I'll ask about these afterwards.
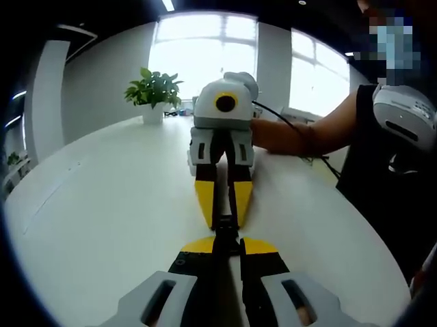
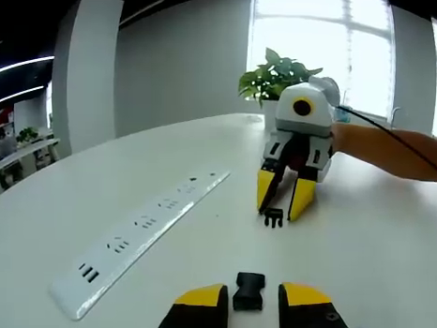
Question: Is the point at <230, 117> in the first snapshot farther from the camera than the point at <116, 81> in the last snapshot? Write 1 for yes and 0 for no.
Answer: 0

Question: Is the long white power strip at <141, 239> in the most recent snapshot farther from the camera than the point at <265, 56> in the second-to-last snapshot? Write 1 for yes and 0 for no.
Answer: 0

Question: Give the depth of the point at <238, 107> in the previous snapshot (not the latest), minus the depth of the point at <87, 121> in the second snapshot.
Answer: -1.836 m

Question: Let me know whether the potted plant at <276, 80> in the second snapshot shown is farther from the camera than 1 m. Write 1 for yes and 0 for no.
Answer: 0

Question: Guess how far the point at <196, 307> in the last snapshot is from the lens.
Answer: approximately 0.075 m

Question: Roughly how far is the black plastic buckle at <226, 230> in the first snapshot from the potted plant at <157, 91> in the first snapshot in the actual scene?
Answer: approximately 0.822 m

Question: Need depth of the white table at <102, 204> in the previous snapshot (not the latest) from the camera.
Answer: approximately 0.156 m

